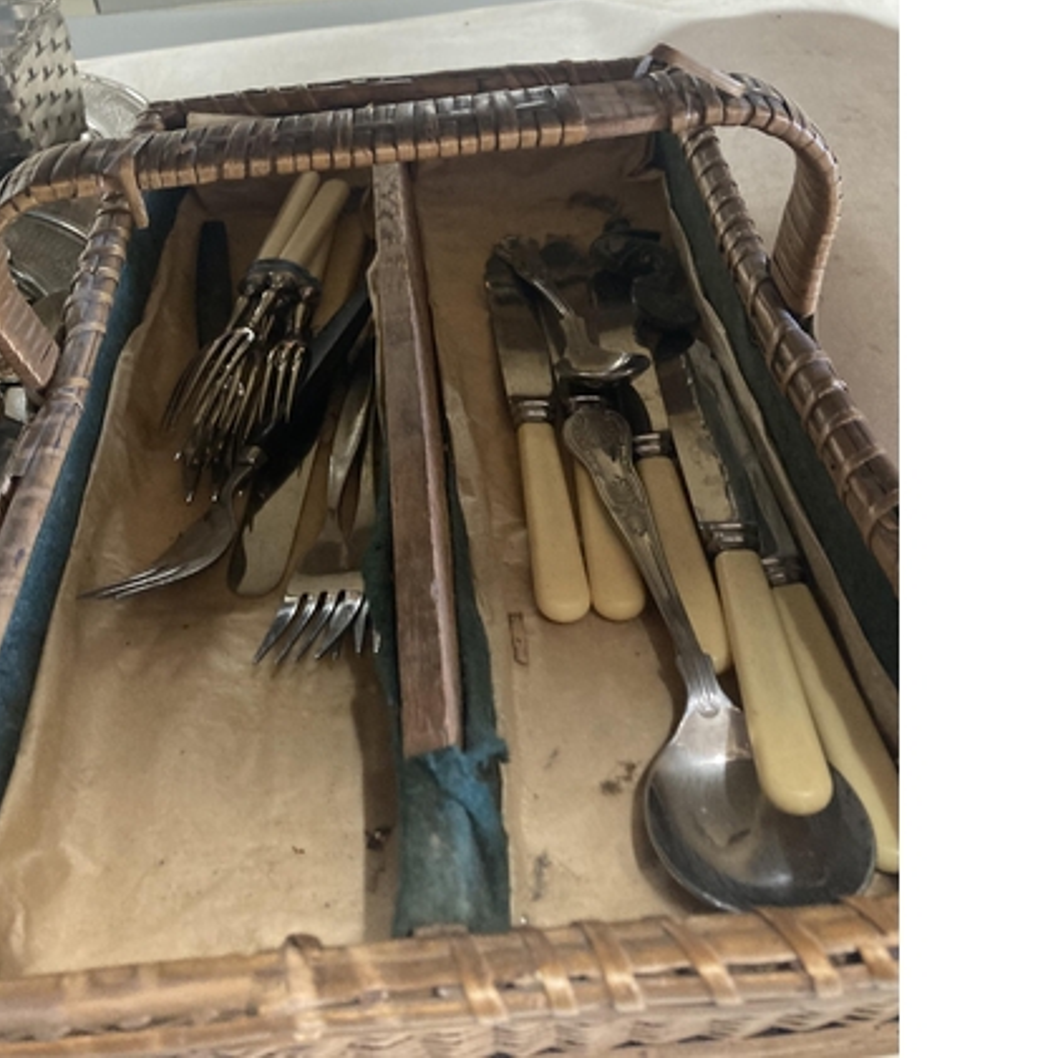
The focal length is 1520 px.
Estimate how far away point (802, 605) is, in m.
0.581
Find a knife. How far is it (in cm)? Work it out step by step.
Location: (809, 628)
Opposite edges: (699, 351), (895, 870)
Apparent span = sqrt((895 - 699)**2 + (870 - 351)**2) = 555 px
Physical span ~ 20.3 cm
Distance = focal length * physical span / apparent span = 1520 * 20.3 / 555 = 55.6 cm
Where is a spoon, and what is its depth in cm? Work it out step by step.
Location: (716, 741)
Opposite edges: (575, 404), (787, 903)
Apparent span = sqrt((787 - 575)**2 + (903 - 404)**2) = 542 px
Physical span ~ 18.4 cm
Distance = focal length * physical span / apparent span = 1520 * 18.4 / 542 = 51.6 cm
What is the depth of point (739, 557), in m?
0.596
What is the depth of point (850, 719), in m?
0.543
